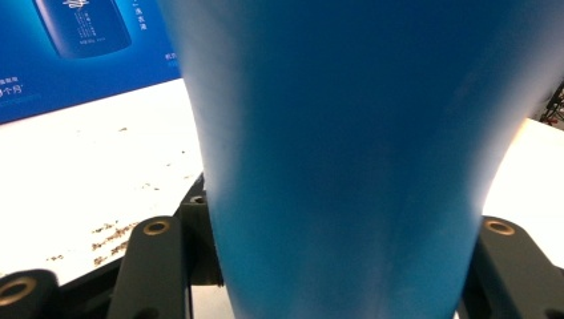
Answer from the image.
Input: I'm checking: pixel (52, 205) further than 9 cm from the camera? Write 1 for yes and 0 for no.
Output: 1
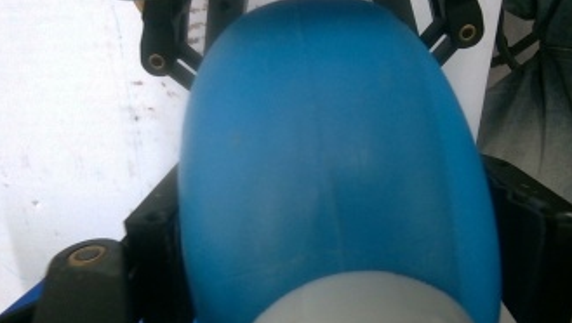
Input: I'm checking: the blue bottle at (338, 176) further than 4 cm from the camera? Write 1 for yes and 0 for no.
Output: 1
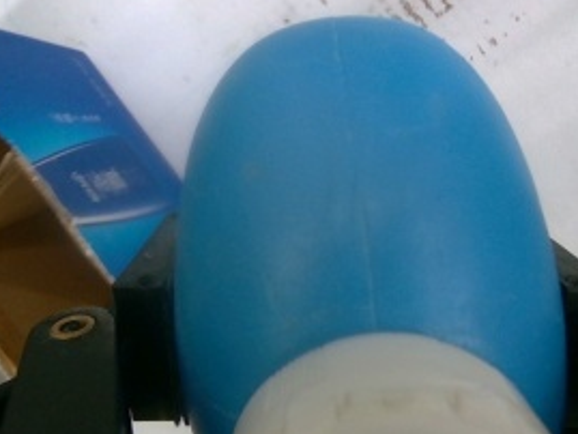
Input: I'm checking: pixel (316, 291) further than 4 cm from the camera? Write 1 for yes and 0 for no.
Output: 1
